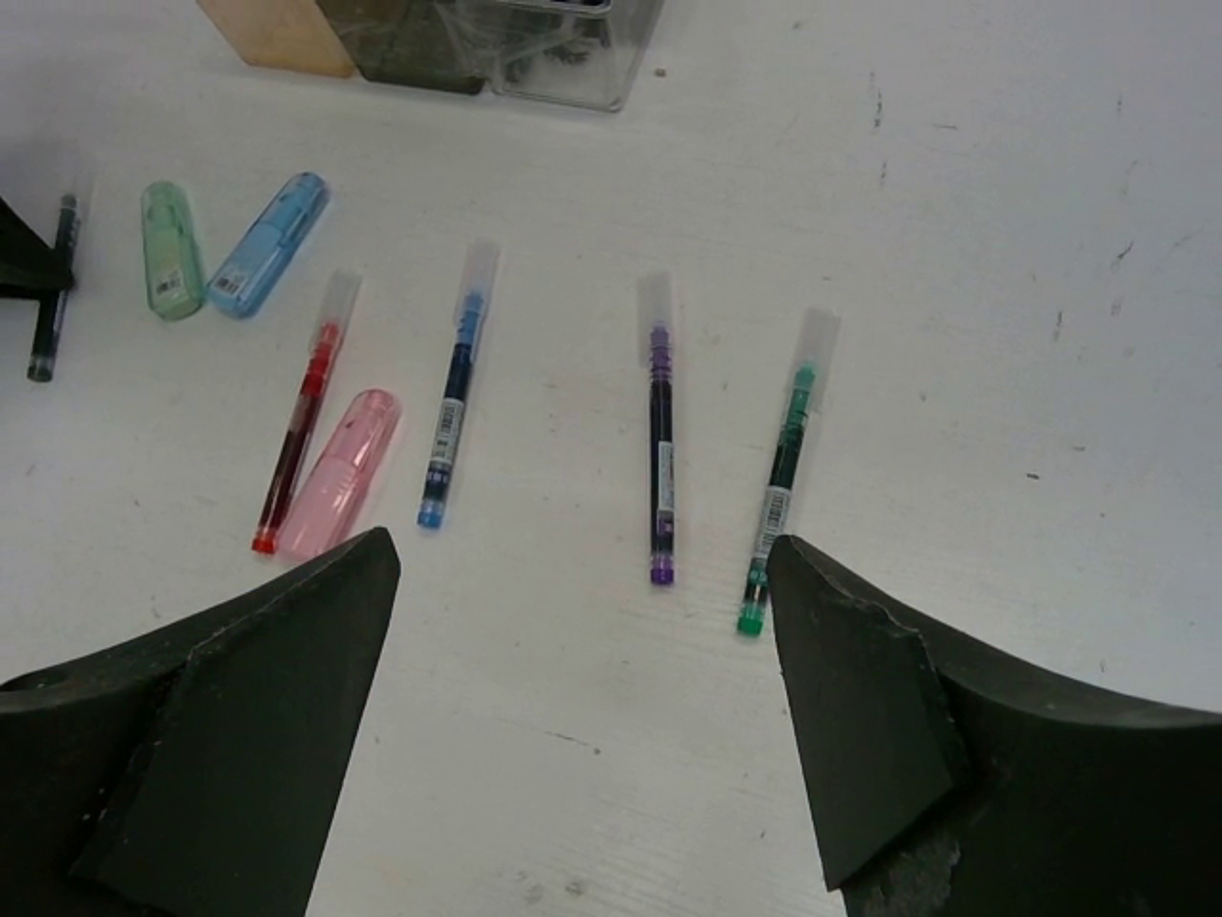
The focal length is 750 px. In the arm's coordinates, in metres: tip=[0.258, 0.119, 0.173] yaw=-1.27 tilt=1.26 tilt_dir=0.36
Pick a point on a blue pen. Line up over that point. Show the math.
Blue pen: at (485, 253)
Where the gripper would land: (663, 653)
Error right in the picture ≈ -0.083 m
Error up in the picture ≈ 0.192 m
Picture right, in the arm's axes = (cos(yaw), sin(yaw)) = (cos(-1.27), sin(-1.27)) = (0.296, -0.955)
Picture up, in the arm's axes = (-sin(yaw), cos(yaw)) = (0.955, 0.296)
Move = error right × picture right + error up × picture up = -0.083 × (0.296, -0.955) + 0.192 × (0.955, 0.296) = (0.159, 0.136) m
Target = tip + move = (0.258, 0.119) + (0.159, 0.136) = (0.417, 0.255) m
Length of the move = √(0.159² + 0.136²) = 0.209 m
Lined up before moving (within 0.02 m)? 0.209 ≥ 0.02, so no
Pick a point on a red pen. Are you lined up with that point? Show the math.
Red pen: at (346, 285)
Where the gripper would land: (663, 653)
Error right in the picture ≈ -0.154 m
Error up in the picture ≈ 0.181 m
Picture right, in the arm's axes = (cos(yaw), sin(yaw)) = (cos(-1.27), sin(-1.27)) = (0.296, -0.955)
Picture up, in the arm's axes = (-sin(yaw), cos(yaw)) = (0.955, 0.296)
Move = error right × picture right + error up × picture up = -0.154 × (0.296, -0.955) + 0.181 × (0.955, 0.296) = (0.127, 0.201) m
Target = tip + move = (0.258, 0.119) + (0.127, 0.201) = (0.385, 0.320) m
Length of the move = √(0.127² + 0.201²) = 0.238 m
Lined up (within 0.02 m)? 0.238 ≥ 0.02, so no
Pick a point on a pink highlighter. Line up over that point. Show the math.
Pink highlighter: at (325, 511)
Where the gripper would land: (663, 653)
Error right in the picture ≈ -0.145 m
Error up in the picture ≈ 0.061 m
Picture right, in the arm's axes = (cos(yaw), sin(yaw)) = (cos(-1.27), sin(-1.27)) = (0.296, -0.955)
Picture up, in the arm's axes = (-sin(yaw), cos(yaw)) = (0.955, 0.296)
Move = error right × picture right + error up × picture up = -0.145 × (0.296, -0.955) + 0.061 × (0.955, 0.296) = (0.015, 0.157) m
Target = tip + move = (0.258, 0.119) + (0.015, 0.157) = (0.273, 0.276) m
Length of the move = √(0.015² + 0.157²) = 0.158 m
Lined up before moving (within 0.02 m)? 0.158 ≥ 0.02, so no
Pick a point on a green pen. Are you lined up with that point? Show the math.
Green pen: at (172, 256)
Where the gripper would land: (663, 653)
Error right in the picture ≈ -0.247 m
Error up in the picture ≈ 0.200 m
Picture right, in the arm's axes = (cos(yaw), sin(yaw)) = (cos(-1.27), sin(-1.27)) = (0.296, -0.955)
Picture up, in the arm's axes = (-sin(yaw), cos(yaw)) = (0.955, 0.296)
Move = error right × picture right + error up × picture up = -0.247 × (0.296, -0.955) + 0.200 × (0.955, 0.296) = (0.118, 0.295) m
Target = tip + move = (0.258, 0.119) + (0.118, 0.295) = (0.376, 0.414) m
Length of the move = √(0.118² + 0.295²) = 0.318 m
Lined up (within 0.02 m)? 0.318 ≥ 0.02, so no
